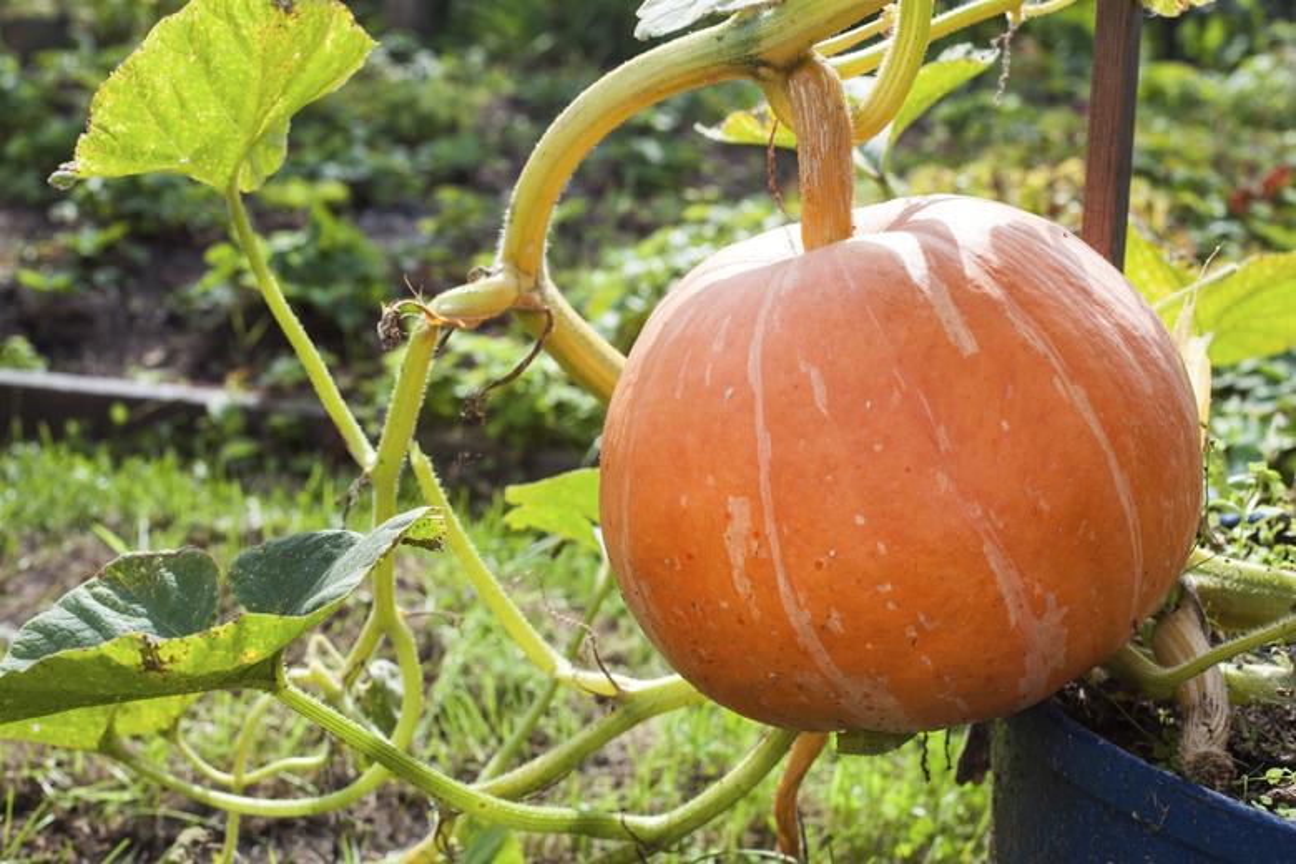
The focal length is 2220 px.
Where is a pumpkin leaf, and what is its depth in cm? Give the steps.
Location: (939, 83)
Endpoints: (879, 135), (994, 50)
Size in the image = √((994 − 879)² + (135 − 50)²) = 143 px
Actual size ≈ 7.3 cm
Distance = focal length × actual size ÷ size in the image = 2220 × 7.3 ÷ 143 = 113.3 cm
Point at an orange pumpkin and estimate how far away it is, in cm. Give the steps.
Location: (899, 471)
Endpoints: (605, 535), (1193, 401)
Size in the image = √((1193 − 605)² + (535 − 401)²) = 603 px
Actual size ≈ 23.9 cm
Distance = focal length × actual size ÷ size in the image = 2220 × 23.9 ÷ 603 = 88.0 cm
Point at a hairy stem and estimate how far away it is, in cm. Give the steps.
Location: (545, 814)
Endpoints: (276, 695), (750, 790)
Size in the image = √((750 − 276)² + (790 − 695)²) = 483 px
Actual size ≈ 22.1 cm
Distance = focal length × actual size ÷ size in the image = 2220 × 22.1 ÷ 483 = 101.6 cm
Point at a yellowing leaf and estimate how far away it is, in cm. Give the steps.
Location: (1195, 361)
Endpoints: (1188, 298), (1205, 444)
Size in the image = √((1205 − 1188)² + (444 − 298)²) = 147 px
Actual size ≈ 6.9 cm
Distance = focal length × actual size ÷ size in the image = 2220 × 6.9 ÷ 147 = 104.2 cm
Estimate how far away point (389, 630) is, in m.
1.083
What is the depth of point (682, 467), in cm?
89.8
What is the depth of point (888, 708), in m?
0.898
